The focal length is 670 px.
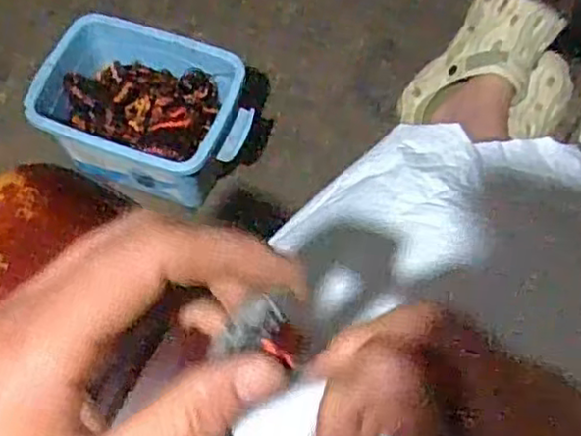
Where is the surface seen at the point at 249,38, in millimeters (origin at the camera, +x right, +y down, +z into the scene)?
(-66, -286, 1076)

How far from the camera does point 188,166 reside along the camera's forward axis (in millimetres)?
835

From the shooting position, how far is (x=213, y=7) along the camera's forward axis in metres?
1.11

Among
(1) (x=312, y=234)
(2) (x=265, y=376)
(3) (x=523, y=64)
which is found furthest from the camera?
(3) (x=523, y=64)

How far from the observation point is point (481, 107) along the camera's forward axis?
31.58 inches

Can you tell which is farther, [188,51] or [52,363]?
[188,51]

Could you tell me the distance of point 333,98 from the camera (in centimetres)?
104.3

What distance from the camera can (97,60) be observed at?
913 mm

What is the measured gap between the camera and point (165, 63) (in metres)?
0.93

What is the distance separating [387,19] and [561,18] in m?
0.30

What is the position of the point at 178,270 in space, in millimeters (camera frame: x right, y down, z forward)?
(-29, 14, 174)

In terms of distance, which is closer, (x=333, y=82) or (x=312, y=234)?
(x=312, y=234)

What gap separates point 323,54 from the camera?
1061mm

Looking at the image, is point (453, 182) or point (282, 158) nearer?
point (453, 182)

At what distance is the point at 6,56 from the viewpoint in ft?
3.49

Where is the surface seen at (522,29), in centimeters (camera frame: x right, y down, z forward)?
(26.6, -21.7, 80.6)

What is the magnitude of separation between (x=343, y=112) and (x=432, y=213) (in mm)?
517

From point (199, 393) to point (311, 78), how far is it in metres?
0.92

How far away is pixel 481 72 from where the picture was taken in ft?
2.67

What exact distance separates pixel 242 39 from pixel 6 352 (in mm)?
978

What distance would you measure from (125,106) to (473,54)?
0.45 meters

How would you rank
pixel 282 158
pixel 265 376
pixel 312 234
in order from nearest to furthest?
pixel 265 376 → pixel 312 234 → pixel 282 158

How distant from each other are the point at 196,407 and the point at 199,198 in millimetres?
785
